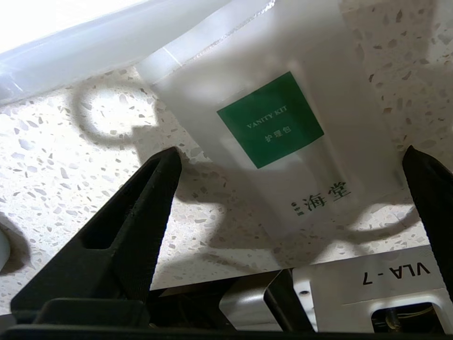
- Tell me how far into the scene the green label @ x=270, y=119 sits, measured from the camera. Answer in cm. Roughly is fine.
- approx. 11 centimeters
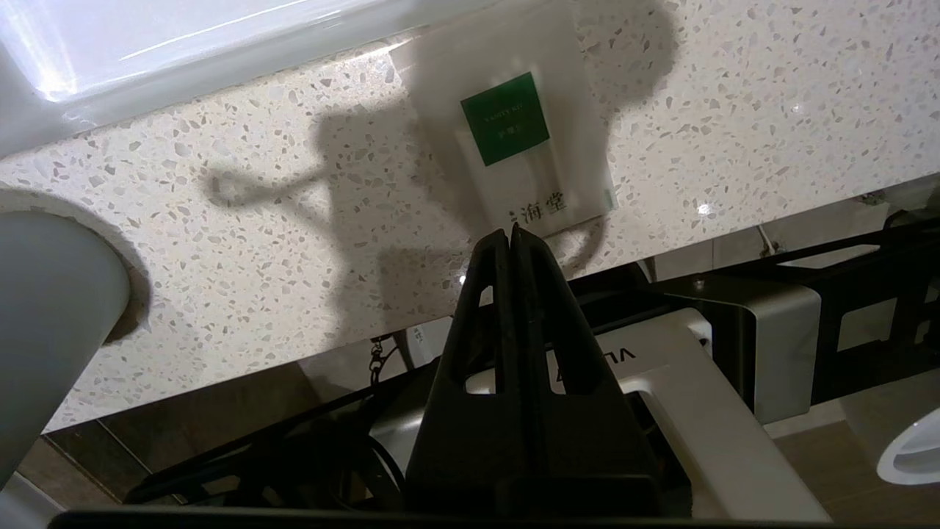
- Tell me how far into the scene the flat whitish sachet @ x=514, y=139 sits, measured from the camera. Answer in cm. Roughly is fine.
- approx. 19 centimeters
